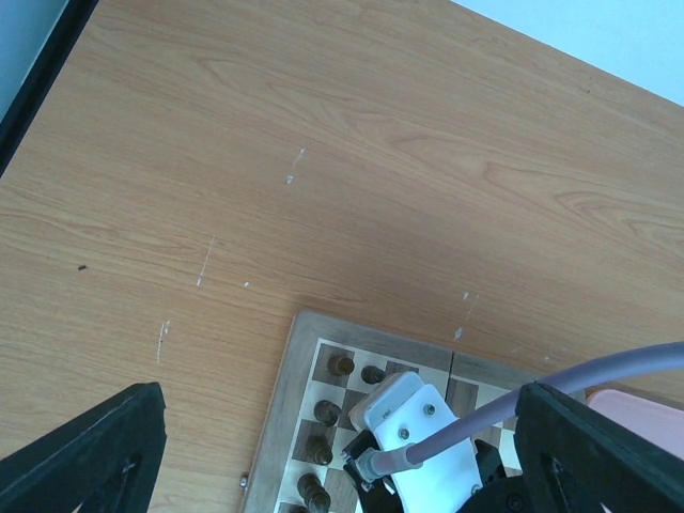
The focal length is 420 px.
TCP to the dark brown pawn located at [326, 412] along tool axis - 161mm
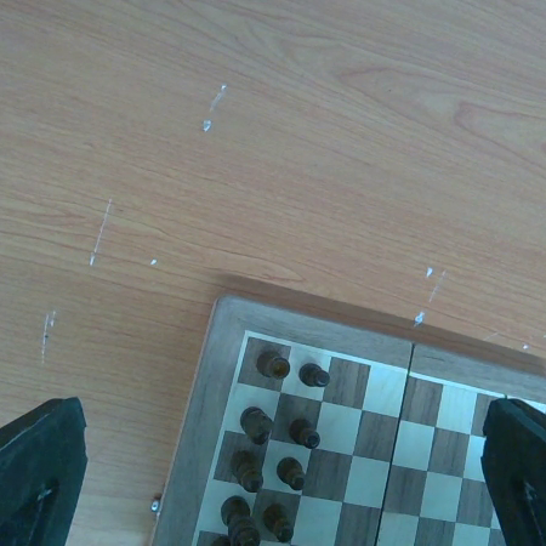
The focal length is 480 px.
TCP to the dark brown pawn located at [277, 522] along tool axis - 127mm
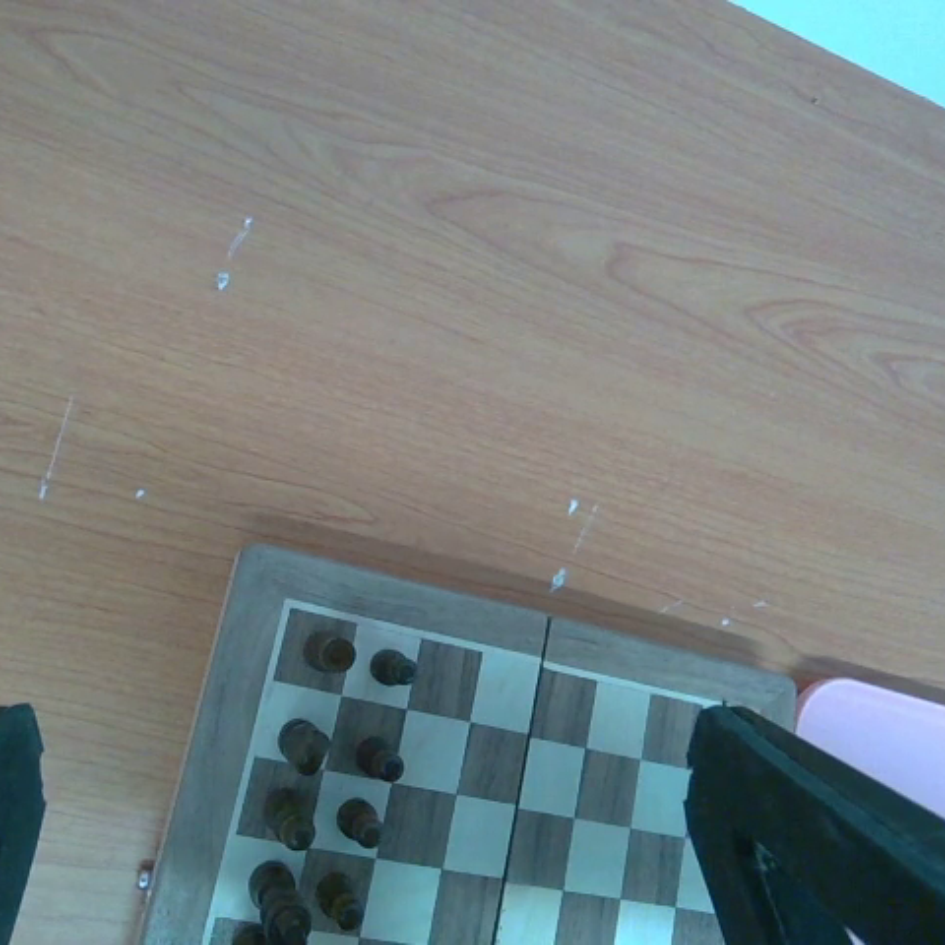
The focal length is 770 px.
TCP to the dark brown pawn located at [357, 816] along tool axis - 151mm
